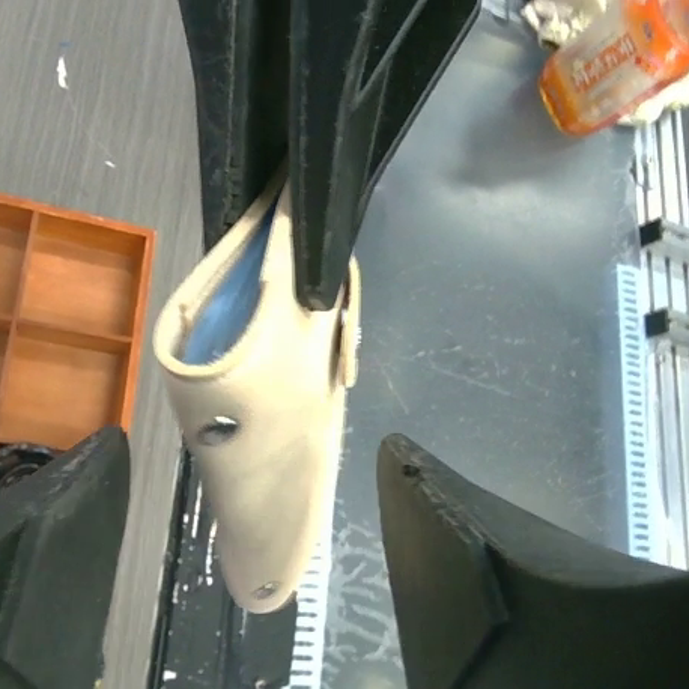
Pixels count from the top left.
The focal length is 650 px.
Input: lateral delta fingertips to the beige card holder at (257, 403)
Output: 0.2 centimetres to the right
